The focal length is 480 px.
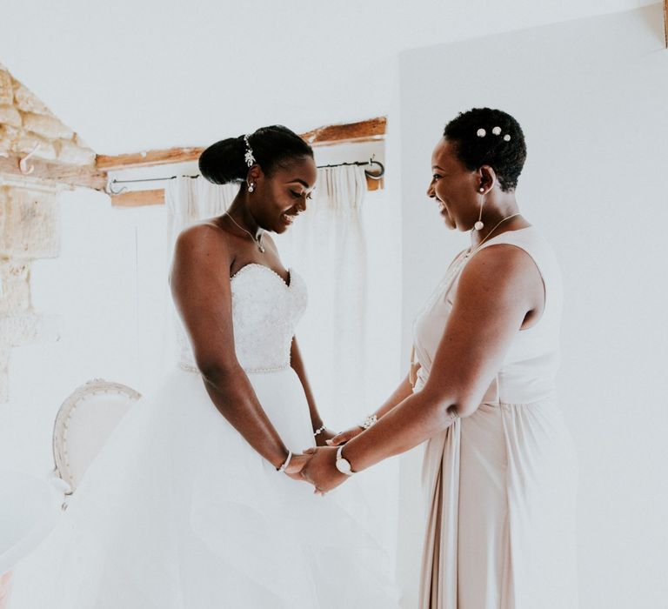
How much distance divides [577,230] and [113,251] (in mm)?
2467

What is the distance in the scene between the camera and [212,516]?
1.15m

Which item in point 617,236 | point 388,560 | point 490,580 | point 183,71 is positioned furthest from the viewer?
point 183,71

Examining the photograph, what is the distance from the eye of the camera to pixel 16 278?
2230 millimetres

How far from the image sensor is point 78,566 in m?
1.17

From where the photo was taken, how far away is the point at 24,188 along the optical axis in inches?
91.6

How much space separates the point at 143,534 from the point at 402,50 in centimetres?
174

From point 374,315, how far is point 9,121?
76.7 inches

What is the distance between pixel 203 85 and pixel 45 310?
1.32m

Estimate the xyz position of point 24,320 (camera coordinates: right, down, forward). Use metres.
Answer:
(-1.43, 0.07, 2.24)

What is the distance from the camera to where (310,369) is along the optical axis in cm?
237

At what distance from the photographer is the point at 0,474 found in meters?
1.38

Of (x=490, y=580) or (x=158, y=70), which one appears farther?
(x=158, y=70)

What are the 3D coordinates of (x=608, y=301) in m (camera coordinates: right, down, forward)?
(0.93, -0.01, 1.63)

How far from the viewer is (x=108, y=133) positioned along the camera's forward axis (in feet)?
8.21

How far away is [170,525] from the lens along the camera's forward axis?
3.75ft

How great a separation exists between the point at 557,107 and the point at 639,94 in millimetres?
249

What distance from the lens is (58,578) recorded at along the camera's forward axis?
1.21m

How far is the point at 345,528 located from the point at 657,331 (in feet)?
3.94

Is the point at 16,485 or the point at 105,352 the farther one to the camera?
the point at 105,352

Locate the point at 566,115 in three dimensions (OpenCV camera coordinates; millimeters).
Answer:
(788, -640, 1638)

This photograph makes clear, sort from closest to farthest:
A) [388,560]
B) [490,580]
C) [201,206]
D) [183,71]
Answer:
[490,580] < [388,560] < [183,71] < [201,206]

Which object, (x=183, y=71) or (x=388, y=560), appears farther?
(x=183, y=71)
